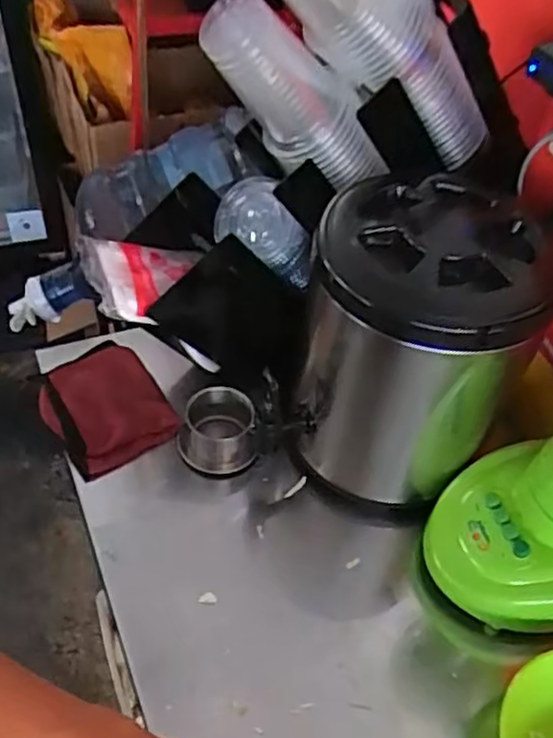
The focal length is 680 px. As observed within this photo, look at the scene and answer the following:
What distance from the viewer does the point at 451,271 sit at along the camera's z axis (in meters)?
0.577

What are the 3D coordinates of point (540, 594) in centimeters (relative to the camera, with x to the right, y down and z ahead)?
(23.7, 20.4, 59.6)

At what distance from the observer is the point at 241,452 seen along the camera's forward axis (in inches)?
29.25

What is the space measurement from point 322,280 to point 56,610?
3.594ft

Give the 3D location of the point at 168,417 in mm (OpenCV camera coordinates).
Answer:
(-123, 57, 759)

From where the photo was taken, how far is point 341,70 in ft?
2.174

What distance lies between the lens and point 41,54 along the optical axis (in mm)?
1312

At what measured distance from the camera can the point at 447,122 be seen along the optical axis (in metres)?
0.689

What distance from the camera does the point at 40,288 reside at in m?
1.045

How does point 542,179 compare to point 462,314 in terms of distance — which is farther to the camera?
point 542,179

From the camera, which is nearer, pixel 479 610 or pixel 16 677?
pixel 16 677

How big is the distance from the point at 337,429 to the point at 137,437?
21.8 cm

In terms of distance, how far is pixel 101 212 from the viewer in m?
1.029

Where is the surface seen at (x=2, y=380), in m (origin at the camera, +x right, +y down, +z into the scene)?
(-0.703, 0.035, 1.722)

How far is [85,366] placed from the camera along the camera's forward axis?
0.820 metres

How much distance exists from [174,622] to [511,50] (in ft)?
2.202

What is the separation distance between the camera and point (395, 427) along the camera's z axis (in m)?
0.683

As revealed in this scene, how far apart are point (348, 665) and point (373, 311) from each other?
1.063 ft

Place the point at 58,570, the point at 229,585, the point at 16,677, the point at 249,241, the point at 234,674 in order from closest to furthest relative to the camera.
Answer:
the point at 16,677, the point at 234,674, the point at 229,585, the point at 249,241, the point at 58,570

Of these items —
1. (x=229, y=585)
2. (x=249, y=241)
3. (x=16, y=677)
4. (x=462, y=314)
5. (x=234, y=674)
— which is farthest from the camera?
(x=249, y=241)

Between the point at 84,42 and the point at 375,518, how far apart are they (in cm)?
94.1

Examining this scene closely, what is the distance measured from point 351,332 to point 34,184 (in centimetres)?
125.5

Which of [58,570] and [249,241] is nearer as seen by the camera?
[249,241]
